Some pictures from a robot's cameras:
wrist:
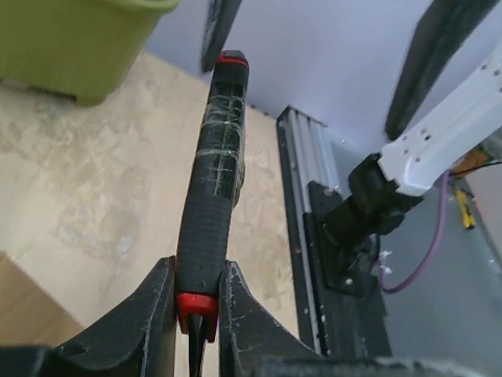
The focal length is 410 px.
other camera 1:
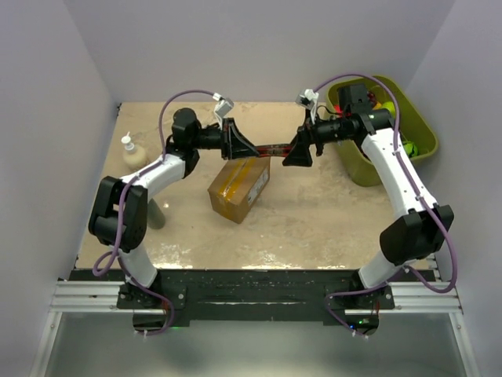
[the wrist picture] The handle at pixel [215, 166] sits 15.0 cm from the camera.
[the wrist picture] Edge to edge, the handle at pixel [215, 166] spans 1.7 cm.
